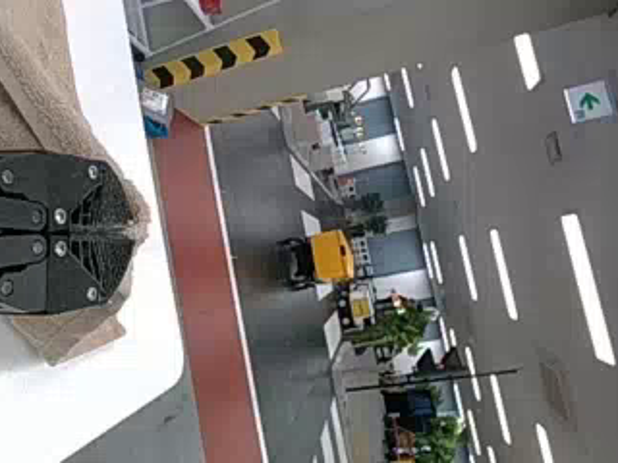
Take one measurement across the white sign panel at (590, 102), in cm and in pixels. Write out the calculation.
Actual size ~ 23.1 cm
Edge pixels: (586, 83), (594, 118)
Size in the image = sqrt((594 - 586)**2 + (118 - 83)**2) = 36 px
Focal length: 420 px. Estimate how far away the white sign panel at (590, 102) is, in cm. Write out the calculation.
Distance from the camera = focal length * actual size / size in the image = 420 * 23.1 / 36 = 269.5 cm
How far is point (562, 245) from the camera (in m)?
3.76
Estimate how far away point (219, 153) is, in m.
3.43
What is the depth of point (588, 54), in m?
2.78
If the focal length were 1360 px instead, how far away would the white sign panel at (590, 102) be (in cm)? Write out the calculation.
Distance from the camera = focal length * actual size / size in the image = 1360 * 23.1 / 36 = 872.7 cm
